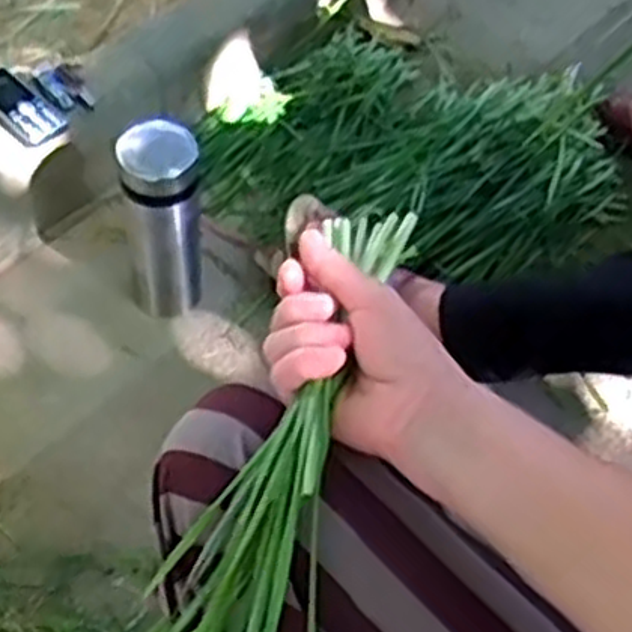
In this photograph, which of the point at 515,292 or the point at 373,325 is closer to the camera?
the point at 373,325

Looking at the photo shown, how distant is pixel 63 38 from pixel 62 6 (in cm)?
8.4

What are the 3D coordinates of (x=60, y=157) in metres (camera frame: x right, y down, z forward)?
(-0.319, -0.197, 1.214)

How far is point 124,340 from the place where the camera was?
1.139m

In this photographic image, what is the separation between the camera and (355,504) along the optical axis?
0.514 m

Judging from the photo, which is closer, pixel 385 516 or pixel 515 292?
pixel 385 516

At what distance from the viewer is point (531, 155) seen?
51.68 inches

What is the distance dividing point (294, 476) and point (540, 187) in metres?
0.901

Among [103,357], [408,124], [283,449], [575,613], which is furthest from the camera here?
[408,124]

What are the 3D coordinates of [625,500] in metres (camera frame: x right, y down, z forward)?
(0.140, 0.084, 0.442)

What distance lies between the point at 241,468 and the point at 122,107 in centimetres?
82.7

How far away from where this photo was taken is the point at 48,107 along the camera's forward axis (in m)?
1.159

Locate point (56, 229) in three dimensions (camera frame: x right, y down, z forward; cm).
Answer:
(-33.2, -11.0, 123.6)

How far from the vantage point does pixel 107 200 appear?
1.248 meters

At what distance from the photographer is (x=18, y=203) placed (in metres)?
1.182

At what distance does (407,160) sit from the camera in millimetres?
1241

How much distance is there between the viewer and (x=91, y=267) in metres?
1.225

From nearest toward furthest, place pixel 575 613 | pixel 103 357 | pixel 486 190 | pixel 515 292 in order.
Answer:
pixel 575 613 → pixel 515 292 → pixel 103 357 → pixel 486 190

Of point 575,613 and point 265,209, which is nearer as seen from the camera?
point 575,613

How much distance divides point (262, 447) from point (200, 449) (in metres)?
0.048

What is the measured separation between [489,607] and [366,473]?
0.312 ft

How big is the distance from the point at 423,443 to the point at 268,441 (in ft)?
0.269

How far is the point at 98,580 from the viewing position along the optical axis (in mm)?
942
